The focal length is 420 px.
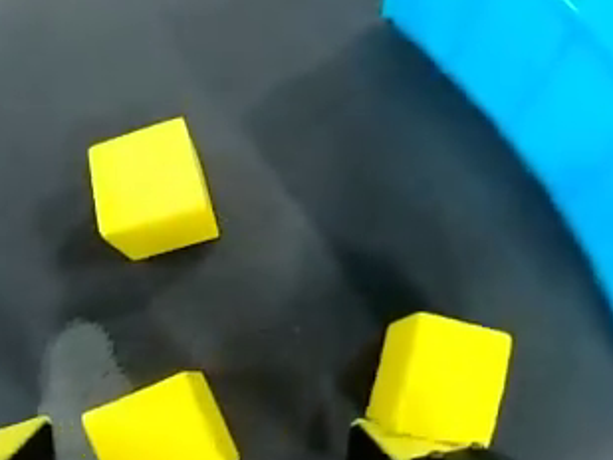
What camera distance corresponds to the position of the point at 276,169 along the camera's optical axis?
0.147 metres

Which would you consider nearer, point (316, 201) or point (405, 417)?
point (405, 417)

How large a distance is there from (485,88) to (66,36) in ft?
0.618

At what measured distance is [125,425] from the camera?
88 mm

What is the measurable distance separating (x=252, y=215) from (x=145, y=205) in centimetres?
4.1

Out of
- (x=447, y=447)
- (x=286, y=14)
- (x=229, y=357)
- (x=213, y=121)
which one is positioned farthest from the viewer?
(x=286, y=14)

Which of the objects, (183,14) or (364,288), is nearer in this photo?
(364,288)

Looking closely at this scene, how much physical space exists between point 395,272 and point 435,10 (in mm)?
103

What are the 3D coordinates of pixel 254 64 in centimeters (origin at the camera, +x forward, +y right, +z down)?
(16.2, -1.8, -6.8)

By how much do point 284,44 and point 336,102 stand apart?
3.6cm

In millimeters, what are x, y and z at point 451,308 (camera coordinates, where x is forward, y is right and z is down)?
(137, 51, 25)

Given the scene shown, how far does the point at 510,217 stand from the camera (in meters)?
0.150

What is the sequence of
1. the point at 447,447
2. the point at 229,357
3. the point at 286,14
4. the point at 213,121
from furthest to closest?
the point at 286,14, the point at 213,121, the point at 229,357, the point at 447,447

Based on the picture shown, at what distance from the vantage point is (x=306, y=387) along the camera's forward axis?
124 mm

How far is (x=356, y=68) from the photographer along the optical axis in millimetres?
166

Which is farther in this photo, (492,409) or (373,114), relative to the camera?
(373,114)

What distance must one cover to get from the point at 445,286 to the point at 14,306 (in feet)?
0.503

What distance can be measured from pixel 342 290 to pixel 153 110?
9.8 centimetres

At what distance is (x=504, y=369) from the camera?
4.02 inches

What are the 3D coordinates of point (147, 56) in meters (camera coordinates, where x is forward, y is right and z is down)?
(0.161, -0.064, -0.077)

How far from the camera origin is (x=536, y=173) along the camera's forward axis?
5.93 inches

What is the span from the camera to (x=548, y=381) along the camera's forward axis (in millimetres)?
131

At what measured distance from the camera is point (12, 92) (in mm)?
151
